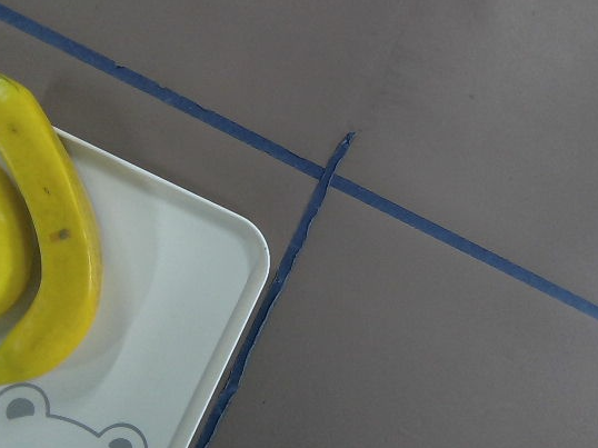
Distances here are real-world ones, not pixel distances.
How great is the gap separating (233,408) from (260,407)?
19mm

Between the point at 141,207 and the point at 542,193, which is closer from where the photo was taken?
the point at 141,207

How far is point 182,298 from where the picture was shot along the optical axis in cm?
35.7

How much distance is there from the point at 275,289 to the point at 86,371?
0.136m

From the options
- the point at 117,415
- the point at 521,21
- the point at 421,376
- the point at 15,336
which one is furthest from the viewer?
the point at 521,21

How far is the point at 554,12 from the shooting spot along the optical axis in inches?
16.59

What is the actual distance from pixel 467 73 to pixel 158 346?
0.309m

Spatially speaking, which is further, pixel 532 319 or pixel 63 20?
pixel 532 319

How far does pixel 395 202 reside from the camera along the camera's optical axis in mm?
390

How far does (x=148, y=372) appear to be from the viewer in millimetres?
352

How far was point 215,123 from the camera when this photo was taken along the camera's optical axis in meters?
0.368

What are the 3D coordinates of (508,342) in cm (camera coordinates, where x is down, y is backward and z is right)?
(9.3, -40.2, 16.3)

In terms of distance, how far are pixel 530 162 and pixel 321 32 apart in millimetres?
196

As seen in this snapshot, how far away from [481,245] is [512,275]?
0.035m

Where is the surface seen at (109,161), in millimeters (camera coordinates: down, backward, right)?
(-42, -350, -127)

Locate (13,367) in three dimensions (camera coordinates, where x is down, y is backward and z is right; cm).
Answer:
(8.5, -31.0, -16.8)

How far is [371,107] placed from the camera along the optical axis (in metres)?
0.390

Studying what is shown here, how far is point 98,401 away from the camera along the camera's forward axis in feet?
1.135

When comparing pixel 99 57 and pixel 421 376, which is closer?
pixel 99 57

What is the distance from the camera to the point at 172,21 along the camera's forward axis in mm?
366

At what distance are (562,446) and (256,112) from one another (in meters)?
0.352

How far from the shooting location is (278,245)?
1.223 feet

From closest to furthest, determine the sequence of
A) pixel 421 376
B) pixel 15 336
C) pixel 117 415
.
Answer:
pixel 15 336 → pixel 117 415 → pixel 421 376
